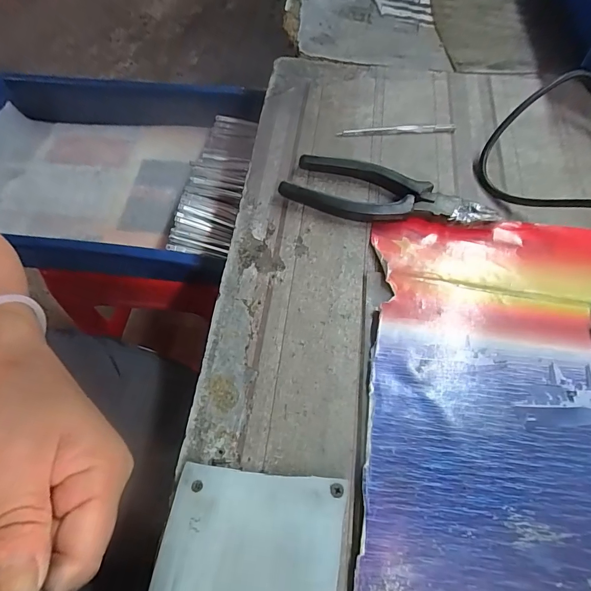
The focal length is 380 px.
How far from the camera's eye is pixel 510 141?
348 mm

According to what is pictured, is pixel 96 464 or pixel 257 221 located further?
pixel 257 221

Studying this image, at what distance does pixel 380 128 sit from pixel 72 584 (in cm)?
37.3

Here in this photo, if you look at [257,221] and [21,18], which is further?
[21,18]

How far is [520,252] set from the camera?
295 mm

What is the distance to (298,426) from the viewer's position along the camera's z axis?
0.238m

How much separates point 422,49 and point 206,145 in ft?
0.933

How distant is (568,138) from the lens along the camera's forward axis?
1.163 ft

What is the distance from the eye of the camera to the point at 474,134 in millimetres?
351

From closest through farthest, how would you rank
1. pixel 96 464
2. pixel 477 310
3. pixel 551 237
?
1. pixel 96 464
2. pixel 477 310
3. pixel 551 237

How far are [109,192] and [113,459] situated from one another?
449 mm

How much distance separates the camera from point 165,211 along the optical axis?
1.673 ft

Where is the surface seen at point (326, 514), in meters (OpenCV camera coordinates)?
(0.017, 0.119, 0.209)

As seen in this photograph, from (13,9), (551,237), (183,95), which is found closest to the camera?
(551,237)

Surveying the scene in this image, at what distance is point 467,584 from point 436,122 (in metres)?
0.348

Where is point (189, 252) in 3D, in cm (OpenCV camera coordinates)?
(-11.4, -4.6, 41.3)

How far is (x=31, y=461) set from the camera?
0.163 meters

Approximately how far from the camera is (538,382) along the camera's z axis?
0.819ft

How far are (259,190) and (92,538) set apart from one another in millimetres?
251

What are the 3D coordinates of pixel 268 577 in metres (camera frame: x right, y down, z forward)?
(-0.014, 0.143, 0.196)

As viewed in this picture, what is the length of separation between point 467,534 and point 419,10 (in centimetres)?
52.2

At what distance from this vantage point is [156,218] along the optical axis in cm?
50.6

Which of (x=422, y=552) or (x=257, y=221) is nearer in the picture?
(x=422, y=552)
